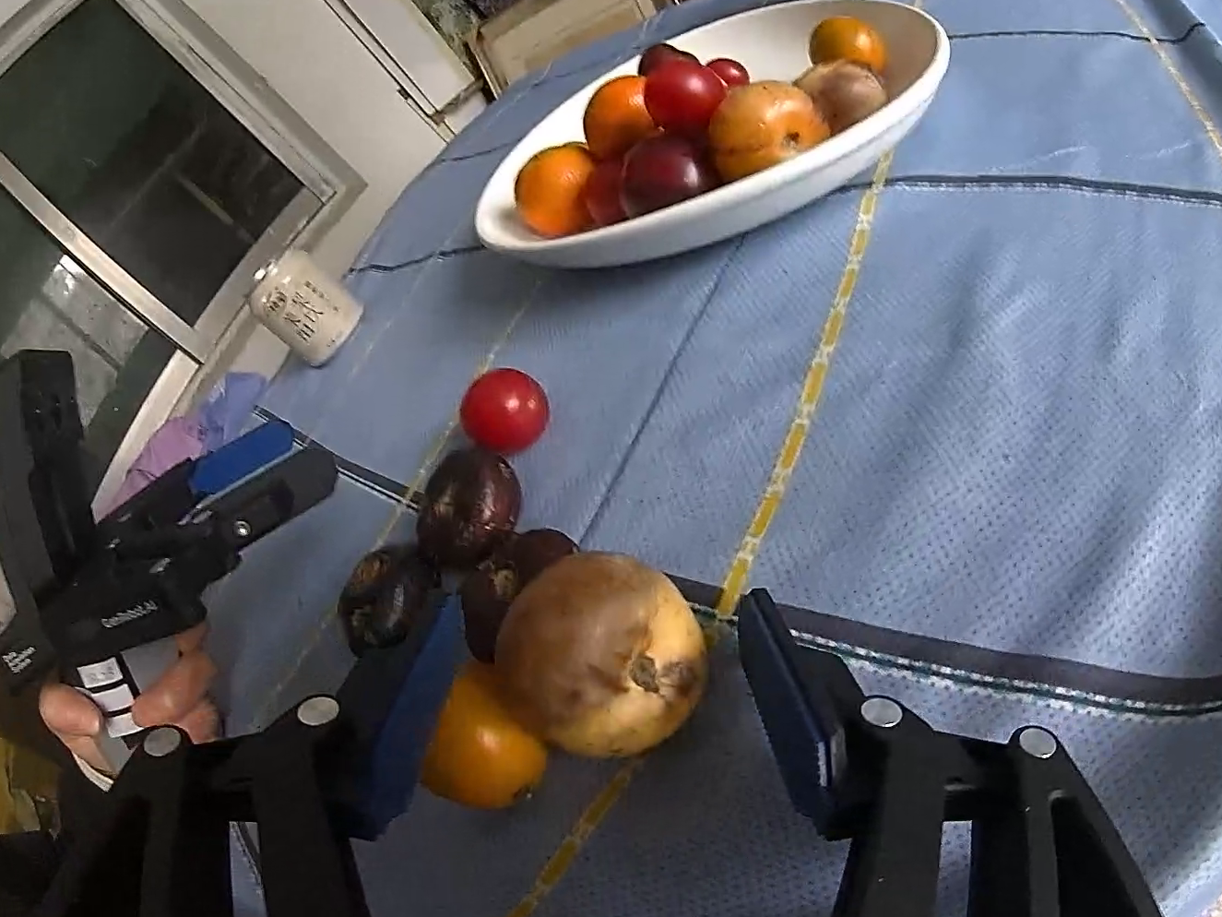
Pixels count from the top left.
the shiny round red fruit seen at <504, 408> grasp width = 3.1 centimeters
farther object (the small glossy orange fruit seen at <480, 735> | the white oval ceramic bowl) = The white oval ceramic bowl
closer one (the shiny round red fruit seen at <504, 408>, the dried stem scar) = The dried stem scar
